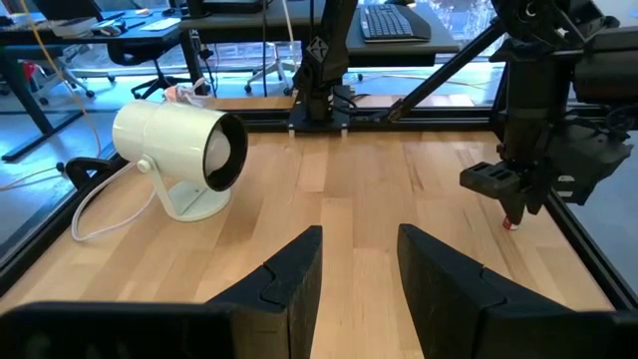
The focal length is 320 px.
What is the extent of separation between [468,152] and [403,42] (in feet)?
1.50

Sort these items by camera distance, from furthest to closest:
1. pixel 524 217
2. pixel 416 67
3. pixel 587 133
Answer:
pixel 416 67 → pixel 524 217 → pixel 587 133

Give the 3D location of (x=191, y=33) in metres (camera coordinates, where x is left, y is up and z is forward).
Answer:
(0.400, 0.459, 0.983)

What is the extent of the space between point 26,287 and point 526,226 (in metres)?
0.67

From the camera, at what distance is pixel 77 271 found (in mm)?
424

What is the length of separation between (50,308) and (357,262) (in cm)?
40.2

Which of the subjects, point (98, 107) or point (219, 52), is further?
point (219, 52)

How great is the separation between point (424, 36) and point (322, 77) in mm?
494

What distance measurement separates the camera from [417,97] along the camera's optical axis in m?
0.63

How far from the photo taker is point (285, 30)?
0.90 m

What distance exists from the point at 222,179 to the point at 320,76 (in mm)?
266

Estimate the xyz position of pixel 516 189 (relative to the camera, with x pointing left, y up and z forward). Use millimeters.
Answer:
(-224, -8, 369)

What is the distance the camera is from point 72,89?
3.03 m

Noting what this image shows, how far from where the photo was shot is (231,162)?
0.47 meters

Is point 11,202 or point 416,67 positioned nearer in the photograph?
point 416,67

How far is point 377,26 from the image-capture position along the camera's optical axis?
98.2 centimetres

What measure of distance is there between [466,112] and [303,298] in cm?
70.8

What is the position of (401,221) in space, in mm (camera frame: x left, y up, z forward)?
(-116, -57, 473)

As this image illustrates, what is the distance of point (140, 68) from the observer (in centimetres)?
332.5

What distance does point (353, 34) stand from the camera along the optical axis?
3.204ft

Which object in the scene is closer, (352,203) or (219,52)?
(352,203)

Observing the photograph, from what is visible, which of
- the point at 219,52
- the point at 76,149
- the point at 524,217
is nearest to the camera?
the point at 524,217

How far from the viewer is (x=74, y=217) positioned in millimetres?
496
